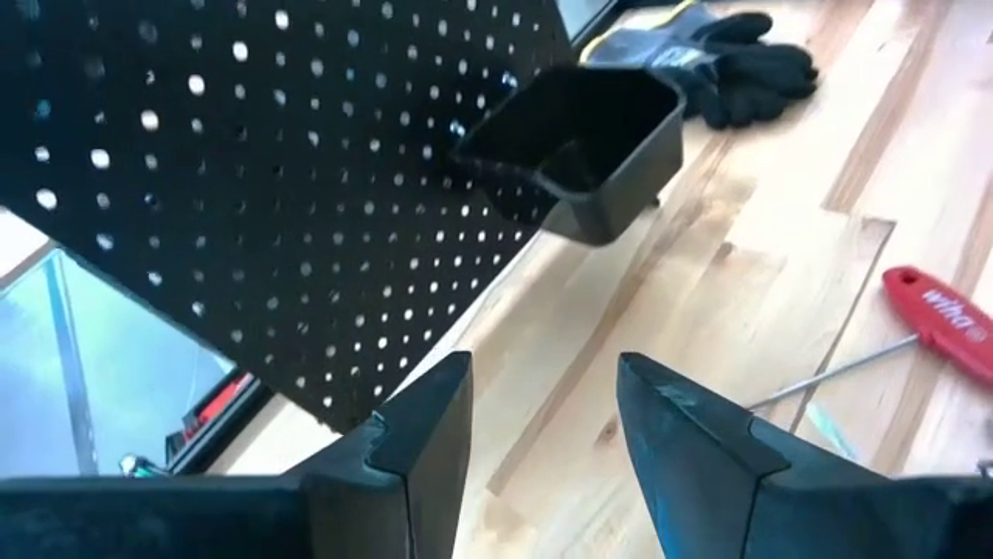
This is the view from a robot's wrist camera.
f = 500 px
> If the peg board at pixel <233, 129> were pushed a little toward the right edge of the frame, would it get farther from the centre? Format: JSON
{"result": "no"}
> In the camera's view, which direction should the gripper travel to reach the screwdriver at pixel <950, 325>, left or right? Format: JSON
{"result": "right"}
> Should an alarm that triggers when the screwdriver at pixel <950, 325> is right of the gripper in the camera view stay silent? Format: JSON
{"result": "no"}
